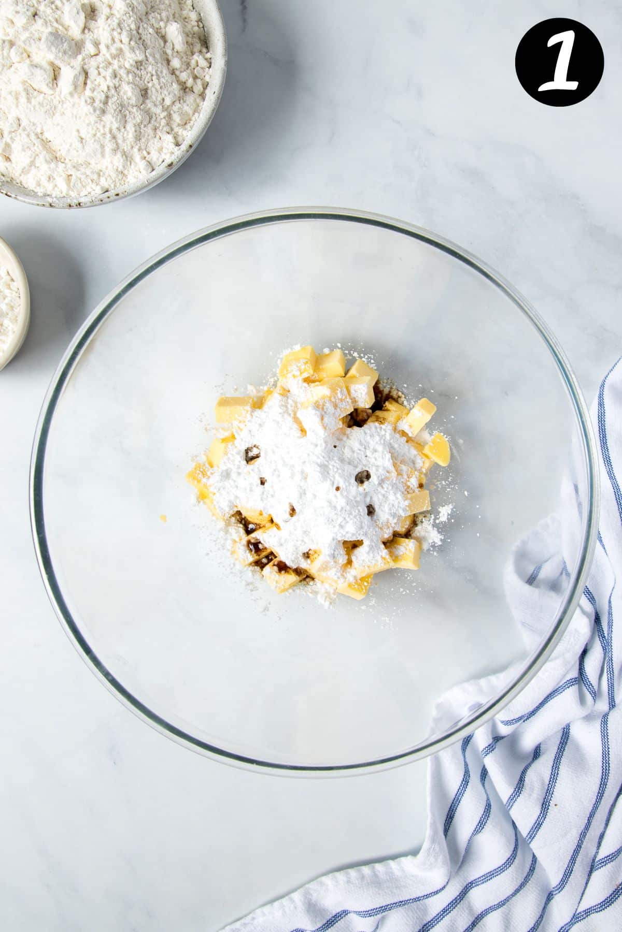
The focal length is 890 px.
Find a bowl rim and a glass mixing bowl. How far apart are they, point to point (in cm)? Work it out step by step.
Bowl rim: at (48, 566), depth ~ 40.1 cm
Glass mixing bowl: at (199, 596), depth ~ 42.3 cm
Difference in the image plane ~ 6.7 cm
Depth difference = 42.3 - 40.1 = 2.2 cm
Total distance = sqrt(difference in the image plane**2 + depth difference**2) = sqrt(6.7**2 + 2.2**2) = 7.1 cm
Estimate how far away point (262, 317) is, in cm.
42.4
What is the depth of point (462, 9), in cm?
44.0
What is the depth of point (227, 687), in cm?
42.0
